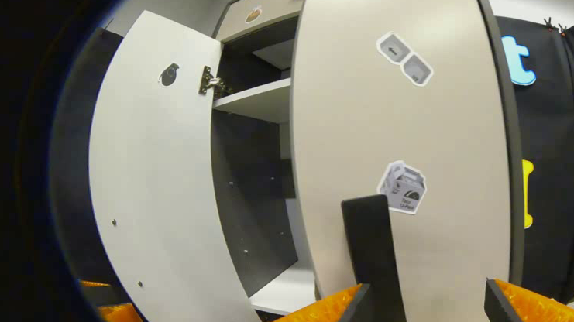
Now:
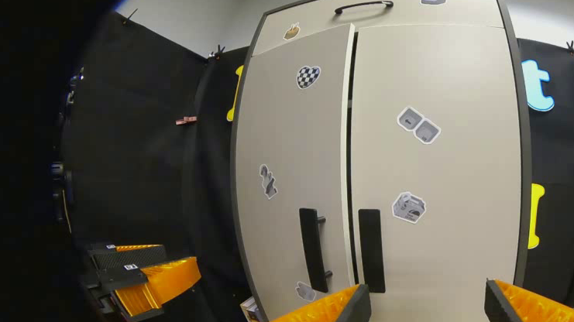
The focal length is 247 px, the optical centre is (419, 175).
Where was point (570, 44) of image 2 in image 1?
[548, 20]
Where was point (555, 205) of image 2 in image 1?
[545, 181]
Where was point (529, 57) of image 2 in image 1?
[507, 33]
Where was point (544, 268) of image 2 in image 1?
[542, 248]
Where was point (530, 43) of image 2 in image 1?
[507, 20]
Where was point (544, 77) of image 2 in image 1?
[523, 51]
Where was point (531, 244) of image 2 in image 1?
[526, 223]
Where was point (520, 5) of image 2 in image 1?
out of view
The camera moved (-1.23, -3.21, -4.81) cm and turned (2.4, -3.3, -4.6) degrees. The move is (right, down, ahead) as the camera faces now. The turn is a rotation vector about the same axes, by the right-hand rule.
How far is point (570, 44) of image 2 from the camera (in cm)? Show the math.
Same point in image 1: (548, 20)
Lens distortion: too large to triangulate
Estimated depth ≈ 102.3 cm
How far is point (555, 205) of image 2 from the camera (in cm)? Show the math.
Same point in image 1: (545, 181)
Lens distortion: too large to triangulate
Estimated depth ≈ 99.1 cm
